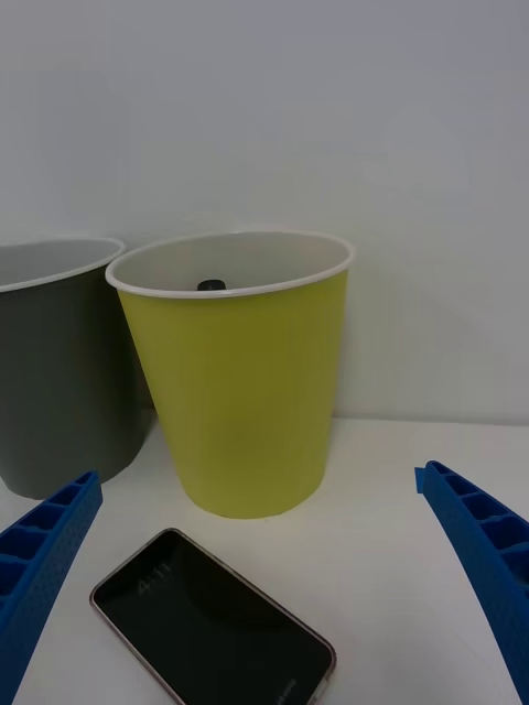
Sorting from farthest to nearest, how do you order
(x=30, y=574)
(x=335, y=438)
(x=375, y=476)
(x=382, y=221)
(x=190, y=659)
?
(x=335, y=438)
(x=375, y=476)
(x=382, y=221)
(x=190, y=659)
(x=30, y=574)

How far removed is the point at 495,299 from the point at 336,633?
33.7cm

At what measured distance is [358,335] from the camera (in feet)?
1.56

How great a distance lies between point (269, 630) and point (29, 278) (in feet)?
1.33

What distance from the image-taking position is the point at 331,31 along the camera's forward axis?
1.162 ft

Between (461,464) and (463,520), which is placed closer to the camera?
(463,520)

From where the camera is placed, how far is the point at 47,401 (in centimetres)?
37.9

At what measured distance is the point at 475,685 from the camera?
0.893ft

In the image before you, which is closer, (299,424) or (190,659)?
(190,659)

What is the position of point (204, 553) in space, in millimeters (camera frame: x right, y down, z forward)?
(-45, 153, 328)

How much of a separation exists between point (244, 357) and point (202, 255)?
0.527 ft

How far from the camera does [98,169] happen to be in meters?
0.44

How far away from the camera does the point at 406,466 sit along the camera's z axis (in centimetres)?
45.6

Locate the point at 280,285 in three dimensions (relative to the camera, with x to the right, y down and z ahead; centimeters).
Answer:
(1.2, -4.5, 28.7)

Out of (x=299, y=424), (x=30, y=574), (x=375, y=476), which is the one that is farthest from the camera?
(x=375, y=476)

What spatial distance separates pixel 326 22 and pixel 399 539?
0.44m

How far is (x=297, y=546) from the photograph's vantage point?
375mm

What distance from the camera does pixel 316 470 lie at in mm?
412

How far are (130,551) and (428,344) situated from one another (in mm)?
361

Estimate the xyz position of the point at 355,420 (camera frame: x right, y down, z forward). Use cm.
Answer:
(11.4, 8.2, 53.4)

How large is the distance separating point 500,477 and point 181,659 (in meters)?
0.34

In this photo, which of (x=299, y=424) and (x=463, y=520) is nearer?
(x=463, y=520)

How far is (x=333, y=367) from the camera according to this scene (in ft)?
1.19
